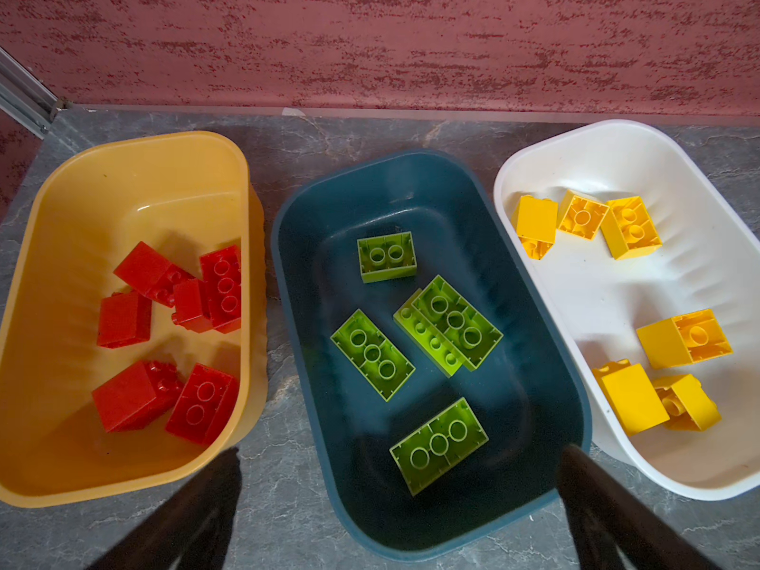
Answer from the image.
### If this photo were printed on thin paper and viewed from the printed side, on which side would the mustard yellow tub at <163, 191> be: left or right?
left

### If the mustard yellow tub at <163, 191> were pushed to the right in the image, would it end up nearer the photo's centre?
yes

